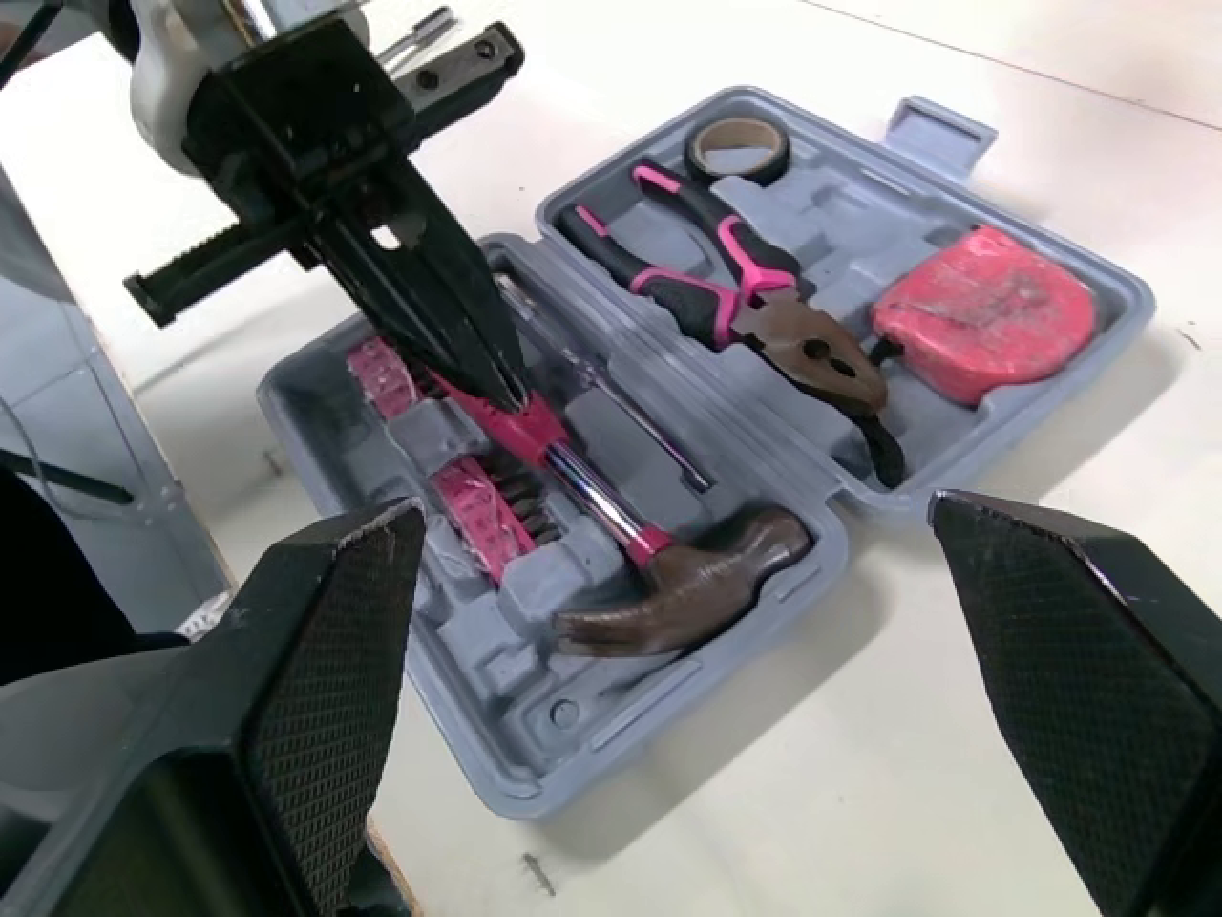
**Question:** What's the z-distance of the tape roll at (749, 148) from the camera?
**Answer:** About 327 mm from the camera.

**Question:** So how far away from us is the tool case at (537, 721) in this picture?
**Answer:** Looks like 204 mm.

**Question:** How long is the tape roll at (749, 148) in reality?
**Answer:** My estimate is 43 mm.

